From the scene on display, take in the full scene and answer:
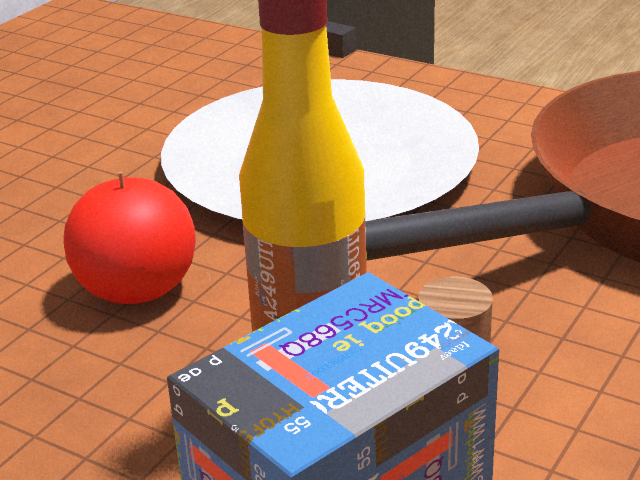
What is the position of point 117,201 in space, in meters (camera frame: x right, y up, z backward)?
(-0.117, 0.022, -0.677)

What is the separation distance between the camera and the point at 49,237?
783mm

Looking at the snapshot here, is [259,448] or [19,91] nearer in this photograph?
[259,448]

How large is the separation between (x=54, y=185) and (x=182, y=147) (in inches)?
3.79

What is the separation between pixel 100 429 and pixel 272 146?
19.0 cm

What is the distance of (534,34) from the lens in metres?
2.823

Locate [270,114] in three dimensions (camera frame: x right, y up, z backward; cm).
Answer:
(-2.2, 5.7, -52.8)

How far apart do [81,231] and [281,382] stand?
317 mm

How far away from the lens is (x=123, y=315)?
703mm

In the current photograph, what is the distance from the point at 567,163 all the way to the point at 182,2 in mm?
2417

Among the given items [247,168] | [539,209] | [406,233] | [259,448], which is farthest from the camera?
[539,209]

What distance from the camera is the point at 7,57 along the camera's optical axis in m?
1.054

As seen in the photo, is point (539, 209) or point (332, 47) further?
point (332, 47)

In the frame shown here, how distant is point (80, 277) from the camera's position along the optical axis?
2.254 feet

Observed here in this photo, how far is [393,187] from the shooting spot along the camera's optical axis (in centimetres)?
81.4

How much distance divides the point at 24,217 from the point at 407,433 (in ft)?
1.609

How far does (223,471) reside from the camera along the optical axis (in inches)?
15.25

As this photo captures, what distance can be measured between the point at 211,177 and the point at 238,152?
0.167 ft

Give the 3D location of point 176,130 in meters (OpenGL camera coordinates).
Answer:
(-0.107, 0.082, -0.873)

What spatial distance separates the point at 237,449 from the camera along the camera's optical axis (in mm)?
373

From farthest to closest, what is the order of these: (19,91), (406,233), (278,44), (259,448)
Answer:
(19,91), (406,233), (278,44), (259,448)

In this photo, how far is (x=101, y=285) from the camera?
680 millimetres

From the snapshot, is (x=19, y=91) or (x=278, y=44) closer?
(x=278, y=44)
